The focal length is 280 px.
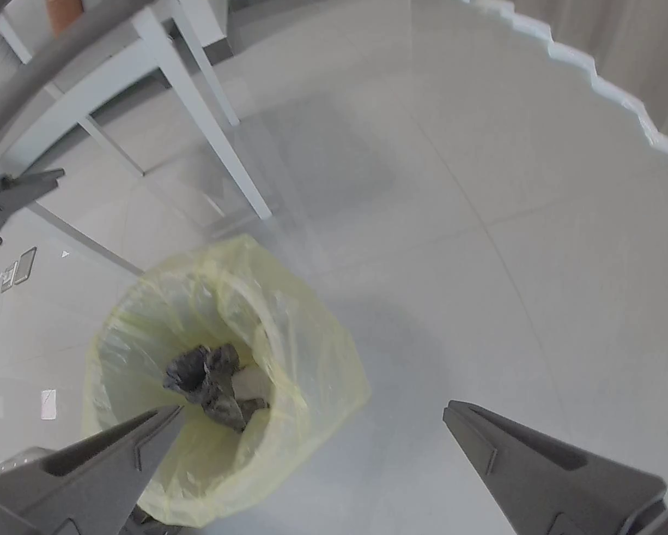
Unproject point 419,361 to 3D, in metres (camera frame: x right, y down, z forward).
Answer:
(0.115, 0.124, 0.363)

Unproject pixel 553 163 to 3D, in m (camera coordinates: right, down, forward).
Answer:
(0.407, -0.188, 0.435)

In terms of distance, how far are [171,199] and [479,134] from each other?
2.257 ft

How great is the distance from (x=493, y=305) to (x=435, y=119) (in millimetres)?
390

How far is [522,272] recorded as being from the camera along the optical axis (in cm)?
37.6

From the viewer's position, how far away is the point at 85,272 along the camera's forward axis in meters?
0.58

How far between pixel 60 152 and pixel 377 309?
1.72m

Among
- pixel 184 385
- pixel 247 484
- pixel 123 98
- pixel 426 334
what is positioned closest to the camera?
pixel 247 484

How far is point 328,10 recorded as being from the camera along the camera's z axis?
911mm

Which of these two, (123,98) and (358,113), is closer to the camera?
(358,113)

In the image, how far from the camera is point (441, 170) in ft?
1.57

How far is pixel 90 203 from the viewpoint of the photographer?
2.308 feet

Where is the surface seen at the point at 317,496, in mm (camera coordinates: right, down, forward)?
(-16, 300, 311)

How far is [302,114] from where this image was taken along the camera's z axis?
0.62m

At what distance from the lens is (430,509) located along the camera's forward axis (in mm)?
277

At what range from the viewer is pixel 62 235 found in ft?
1.21

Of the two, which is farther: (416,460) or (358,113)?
(358,113)

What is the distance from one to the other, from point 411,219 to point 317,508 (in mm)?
441

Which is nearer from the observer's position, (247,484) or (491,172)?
(247,484)

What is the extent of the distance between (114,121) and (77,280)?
31.11 inches

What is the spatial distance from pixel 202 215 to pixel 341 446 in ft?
1.64

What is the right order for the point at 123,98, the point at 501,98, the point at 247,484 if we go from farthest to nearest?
the point at 123,98, the point at 501,98, the point at 247,484

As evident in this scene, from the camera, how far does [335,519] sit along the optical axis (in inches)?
11.52
